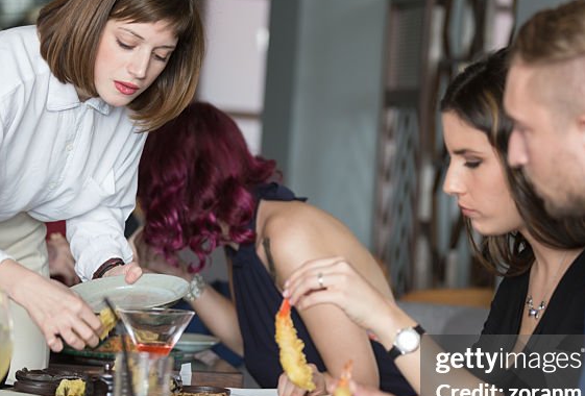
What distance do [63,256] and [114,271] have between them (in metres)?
1.12

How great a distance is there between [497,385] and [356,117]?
5.26 meters

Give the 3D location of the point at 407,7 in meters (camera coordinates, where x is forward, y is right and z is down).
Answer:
(7.02, 0.61, -1.02)

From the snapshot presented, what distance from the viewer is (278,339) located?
6.76 feet

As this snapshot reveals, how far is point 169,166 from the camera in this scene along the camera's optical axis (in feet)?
10.1

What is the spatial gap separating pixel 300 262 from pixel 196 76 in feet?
1.49

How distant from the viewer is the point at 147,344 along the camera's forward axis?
198 centimetres

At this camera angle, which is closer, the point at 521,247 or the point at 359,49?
the point at 521,247

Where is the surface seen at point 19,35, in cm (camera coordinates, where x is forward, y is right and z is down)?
(264, -55, -32)

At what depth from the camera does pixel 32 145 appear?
8.85ft

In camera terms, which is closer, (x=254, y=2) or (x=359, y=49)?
(x=359, y=49)

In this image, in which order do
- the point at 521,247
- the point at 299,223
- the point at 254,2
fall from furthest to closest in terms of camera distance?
the point at 254,2 → the point at 299,223 → the point at 521,247

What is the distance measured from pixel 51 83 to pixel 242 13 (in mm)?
7871

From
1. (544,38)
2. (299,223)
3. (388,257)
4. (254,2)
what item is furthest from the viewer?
(254,2)

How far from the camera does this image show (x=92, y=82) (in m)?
2.60

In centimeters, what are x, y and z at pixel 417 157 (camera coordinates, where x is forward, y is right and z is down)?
(654, 63, -20)

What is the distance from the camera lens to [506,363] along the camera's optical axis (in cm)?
216

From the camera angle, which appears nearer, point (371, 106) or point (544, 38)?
point (544, 38)

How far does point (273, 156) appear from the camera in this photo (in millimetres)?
7845

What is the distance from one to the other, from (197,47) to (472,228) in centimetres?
81

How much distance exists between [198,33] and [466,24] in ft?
11.8

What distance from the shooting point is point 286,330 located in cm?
204

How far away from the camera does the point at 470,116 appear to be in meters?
2.10
